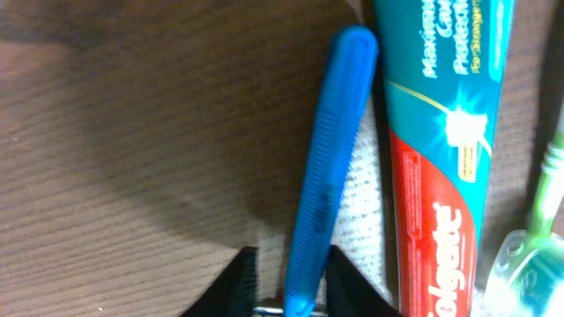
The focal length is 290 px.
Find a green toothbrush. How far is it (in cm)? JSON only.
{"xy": [538, 219], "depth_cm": 9.2}
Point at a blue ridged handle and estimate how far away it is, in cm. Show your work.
Location: (322, 176)
Opposite edges: (305, 167), (347, 176)
Apparent span = √((347 - 305)² + (176 - 167)²) = 43 px
True span ≈ 1.1 cm
Distance = focal length · true span / apparent span = 290 · 1.1 / 43 = 7.4 cm
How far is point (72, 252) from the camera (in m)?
0.103
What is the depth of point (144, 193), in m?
0.093
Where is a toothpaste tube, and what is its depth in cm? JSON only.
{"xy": [441, 158], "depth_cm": 7.0}
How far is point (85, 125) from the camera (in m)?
0.083
